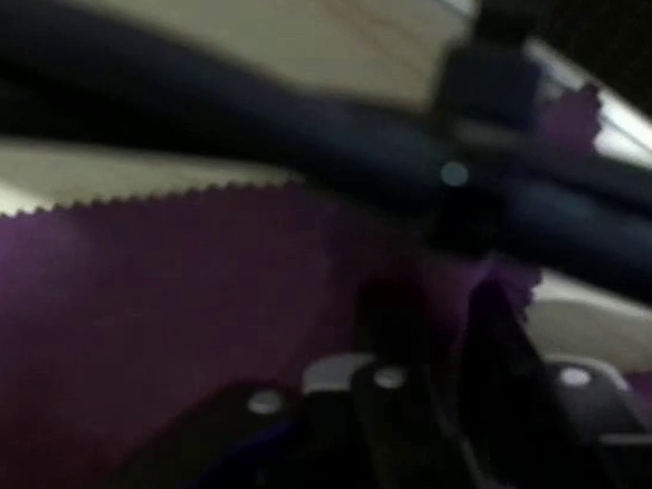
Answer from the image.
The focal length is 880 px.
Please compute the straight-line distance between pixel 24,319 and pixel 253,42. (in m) Approximately 0.074 m
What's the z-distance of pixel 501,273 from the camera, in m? Approximately 0.164 m
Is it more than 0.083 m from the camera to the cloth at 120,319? Yep
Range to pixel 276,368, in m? Approximately 0.177 m
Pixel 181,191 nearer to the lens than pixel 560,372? Nope
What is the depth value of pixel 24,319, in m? Approximately 0.176 m
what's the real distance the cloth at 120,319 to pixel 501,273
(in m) Approximately 0.075 m
